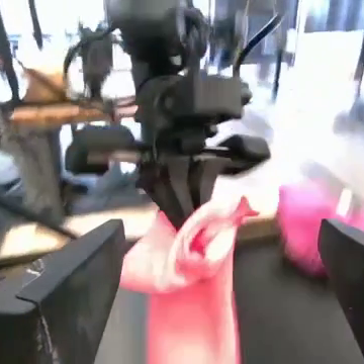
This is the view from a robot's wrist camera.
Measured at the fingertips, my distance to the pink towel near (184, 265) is 15.8 cm.
